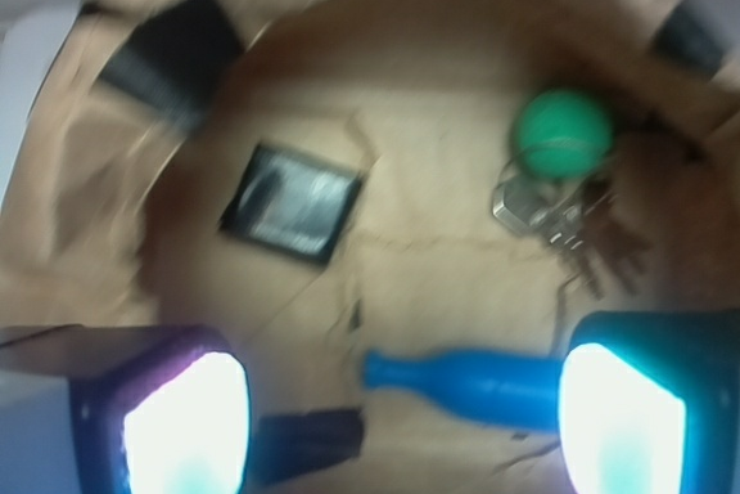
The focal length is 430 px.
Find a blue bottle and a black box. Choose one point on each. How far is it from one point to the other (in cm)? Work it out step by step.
Blue bottle: pixel (470, 384), depth ~ 17.8 cm
Black box: pixel (292, 203), depth ~ 17.4 cm
Offset across the image ~ 10.6 cm
Depth offset = 17.8 - 17.4 = 0.4 cm
Total distance = sqrt(offset across the image**2 + depth offset**2) = sqrt(10.6**2 + 0.4**2) = 10.6 cm
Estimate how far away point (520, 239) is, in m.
0.21
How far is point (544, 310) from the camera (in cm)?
20.8
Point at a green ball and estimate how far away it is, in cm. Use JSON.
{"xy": [562, 133], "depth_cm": 17.6}
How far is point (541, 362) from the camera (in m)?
0.18
